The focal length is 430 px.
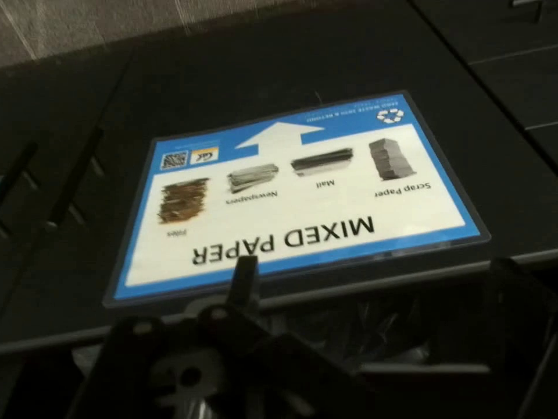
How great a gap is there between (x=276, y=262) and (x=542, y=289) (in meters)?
0.218

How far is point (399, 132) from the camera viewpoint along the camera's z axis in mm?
419

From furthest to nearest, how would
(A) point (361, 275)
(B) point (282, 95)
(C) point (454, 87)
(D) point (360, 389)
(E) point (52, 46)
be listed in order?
(E) point (52, 46) → (B) point (282, 95) → (C) point (454, 87) → (A) point (361, 275) → (D) point (360, 389)

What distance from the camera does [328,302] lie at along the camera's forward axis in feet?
1.003

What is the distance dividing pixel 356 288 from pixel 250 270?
6.80 inches

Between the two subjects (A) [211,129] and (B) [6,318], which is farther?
(A) [211,129]

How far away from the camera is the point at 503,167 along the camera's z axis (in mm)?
353

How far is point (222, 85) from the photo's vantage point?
0.583m

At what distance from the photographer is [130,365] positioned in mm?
94

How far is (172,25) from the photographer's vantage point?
33.22 inches

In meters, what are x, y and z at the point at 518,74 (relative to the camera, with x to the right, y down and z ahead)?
(0.260, -0.147, 0.455)

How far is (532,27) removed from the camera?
0.529 meters

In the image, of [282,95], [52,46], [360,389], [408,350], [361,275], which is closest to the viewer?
[360,389]

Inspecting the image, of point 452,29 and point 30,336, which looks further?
point 452,29

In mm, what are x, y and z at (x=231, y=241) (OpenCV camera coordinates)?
(-39, 26, 355)

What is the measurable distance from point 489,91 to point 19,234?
499mm

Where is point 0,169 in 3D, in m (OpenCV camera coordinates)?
(-0.337, -0.048, 0.528)

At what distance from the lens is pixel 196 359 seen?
0.112 metres

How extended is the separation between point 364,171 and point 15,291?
317 mm

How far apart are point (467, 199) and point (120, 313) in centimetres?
28.3

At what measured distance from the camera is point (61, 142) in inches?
21.68

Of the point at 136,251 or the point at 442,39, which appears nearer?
the point at 136,251

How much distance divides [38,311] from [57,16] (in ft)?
2.282
